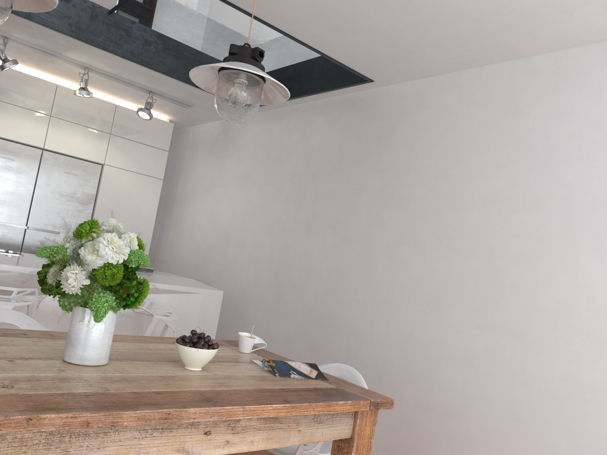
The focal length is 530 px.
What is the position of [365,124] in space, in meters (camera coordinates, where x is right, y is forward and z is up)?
(0.45, 3.81, 0.75)

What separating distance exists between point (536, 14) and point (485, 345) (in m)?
1.68

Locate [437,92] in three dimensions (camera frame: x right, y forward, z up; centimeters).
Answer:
(86, 337, 86)

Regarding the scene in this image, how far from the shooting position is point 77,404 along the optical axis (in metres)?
1.19

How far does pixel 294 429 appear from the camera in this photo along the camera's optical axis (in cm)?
160

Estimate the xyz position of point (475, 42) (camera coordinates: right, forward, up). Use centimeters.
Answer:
(94, 288, 101)

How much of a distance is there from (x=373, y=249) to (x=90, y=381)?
2390 mm

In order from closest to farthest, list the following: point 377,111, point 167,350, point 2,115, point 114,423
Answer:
point 114,423
point 167,350
point 377,111
point 2,115

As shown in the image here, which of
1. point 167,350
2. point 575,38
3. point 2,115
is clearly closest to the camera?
point 167,350

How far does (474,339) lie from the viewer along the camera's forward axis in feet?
9.40

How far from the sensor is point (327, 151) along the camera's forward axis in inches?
160

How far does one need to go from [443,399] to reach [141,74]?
341cm

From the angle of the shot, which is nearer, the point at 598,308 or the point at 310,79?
the point at 598,308

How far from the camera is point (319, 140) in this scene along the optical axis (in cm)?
417

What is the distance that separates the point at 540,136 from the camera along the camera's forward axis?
2.80 m

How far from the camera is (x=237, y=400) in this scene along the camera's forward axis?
145 centimetres

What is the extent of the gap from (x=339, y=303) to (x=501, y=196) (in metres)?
1.34

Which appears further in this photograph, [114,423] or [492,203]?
[492,203]

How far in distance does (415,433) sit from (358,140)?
2.00 metres

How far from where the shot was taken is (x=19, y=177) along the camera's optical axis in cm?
472

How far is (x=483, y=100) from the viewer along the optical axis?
310cm

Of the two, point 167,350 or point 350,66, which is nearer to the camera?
point 167,350

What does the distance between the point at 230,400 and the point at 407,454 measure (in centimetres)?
198
